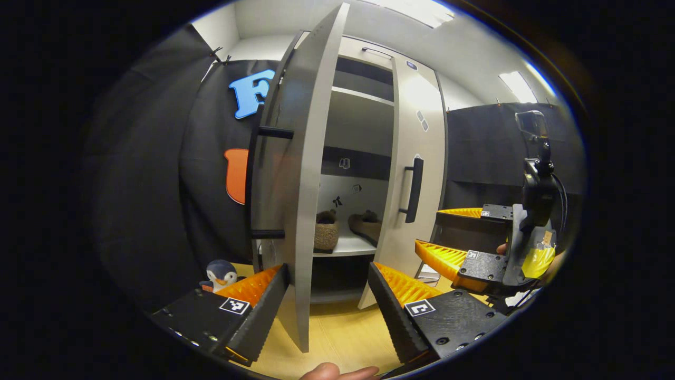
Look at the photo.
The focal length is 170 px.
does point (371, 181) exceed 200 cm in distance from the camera no
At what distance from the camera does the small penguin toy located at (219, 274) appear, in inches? ~13.6 in
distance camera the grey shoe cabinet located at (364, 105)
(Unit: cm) ~40.6 cm
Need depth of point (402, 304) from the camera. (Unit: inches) ~3.0 in
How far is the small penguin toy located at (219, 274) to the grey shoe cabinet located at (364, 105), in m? ~0.687 m
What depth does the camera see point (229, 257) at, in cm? ~68.5 cm
